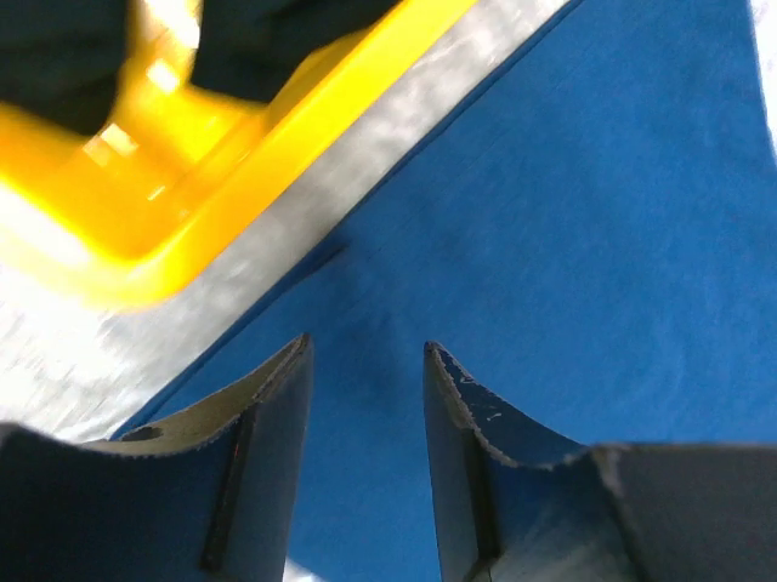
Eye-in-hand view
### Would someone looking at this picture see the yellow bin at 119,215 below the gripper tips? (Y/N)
N.

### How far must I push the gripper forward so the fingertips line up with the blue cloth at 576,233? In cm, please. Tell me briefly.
Roughly 8.4cm.

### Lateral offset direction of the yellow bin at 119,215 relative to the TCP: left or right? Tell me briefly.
Hmm, left.

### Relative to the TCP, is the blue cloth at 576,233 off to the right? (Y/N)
Y

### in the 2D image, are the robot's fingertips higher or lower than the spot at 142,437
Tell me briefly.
The robot's fingertips are higher in the 2D image.

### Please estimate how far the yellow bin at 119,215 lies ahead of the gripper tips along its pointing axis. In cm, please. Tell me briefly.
Around 1.5cm forward.

